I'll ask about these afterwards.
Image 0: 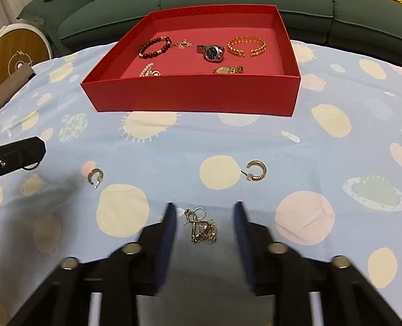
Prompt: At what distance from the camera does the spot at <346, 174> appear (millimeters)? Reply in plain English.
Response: Its depth is about 158 millimetres.

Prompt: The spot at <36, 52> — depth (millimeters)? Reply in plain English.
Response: Approximately 841 millimetres.

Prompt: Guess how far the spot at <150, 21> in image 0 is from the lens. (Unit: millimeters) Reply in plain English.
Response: Close to 341 millimetres.

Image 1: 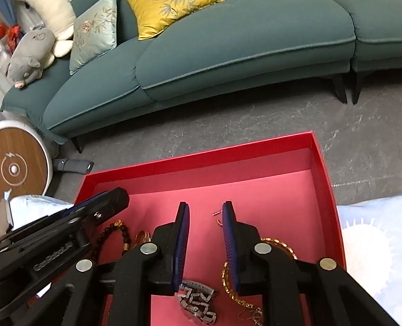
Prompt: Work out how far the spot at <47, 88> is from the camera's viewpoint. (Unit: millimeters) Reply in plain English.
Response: Looks like 949 millimetres.

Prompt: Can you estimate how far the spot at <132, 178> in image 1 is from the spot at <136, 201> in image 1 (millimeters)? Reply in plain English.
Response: Approximately 34 millimetres.

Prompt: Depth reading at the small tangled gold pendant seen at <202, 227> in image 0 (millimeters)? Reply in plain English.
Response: Its depth is about 157 millimetres.

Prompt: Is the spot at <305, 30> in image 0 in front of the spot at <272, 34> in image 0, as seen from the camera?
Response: nope

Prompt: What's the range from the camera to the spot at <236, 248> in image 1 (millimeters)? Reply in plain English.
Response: About 82 millimetres.

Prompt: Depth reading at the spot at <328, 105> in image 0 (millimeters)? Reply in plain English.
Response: Its depth is about 203 millimetres.

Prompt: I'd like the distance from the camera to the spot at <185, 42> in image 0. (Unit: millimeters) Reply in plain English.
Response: It's roughly 322 millimetres from the lens.

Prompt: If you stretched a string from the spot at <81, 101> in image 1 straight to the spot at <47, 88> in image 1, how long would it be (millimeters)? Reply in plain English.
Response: Close to 448 millimetres.

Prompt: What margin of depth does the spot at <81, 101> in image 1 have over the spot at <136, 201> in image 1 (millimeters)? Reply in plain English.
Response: The gap is 540 millimetres.

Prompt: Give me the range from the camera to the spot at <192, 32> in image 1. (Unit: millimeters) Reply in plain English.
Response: The spot at <192, 32> in image 1 sits about 600 millimetres away.

